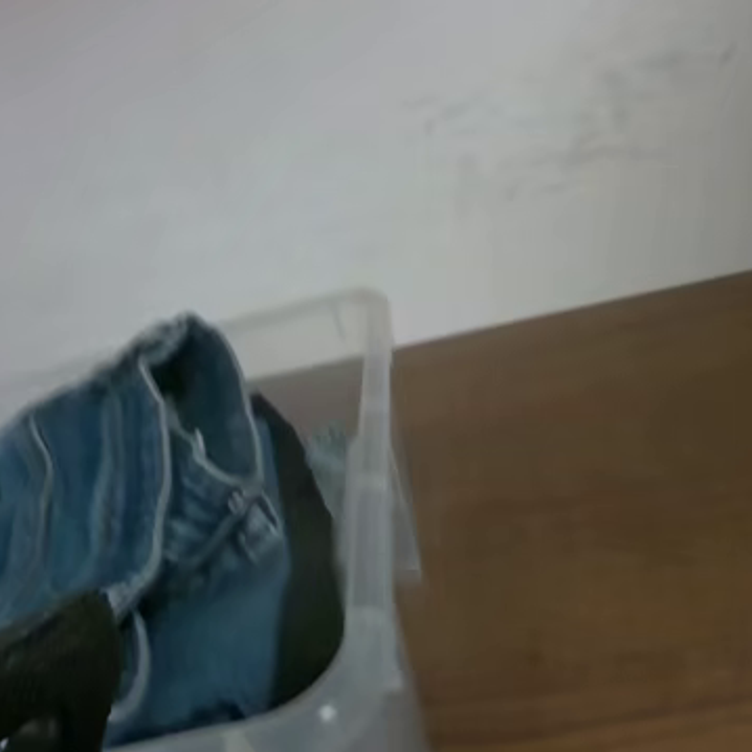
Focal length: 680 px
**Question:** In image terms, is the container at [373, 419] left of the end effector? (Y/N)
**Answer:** Y

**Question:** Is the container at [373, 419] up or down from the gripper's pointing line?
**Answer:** down

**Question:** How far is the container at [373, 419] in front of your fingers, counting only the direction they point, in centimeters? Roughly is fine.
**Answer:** 15 cm

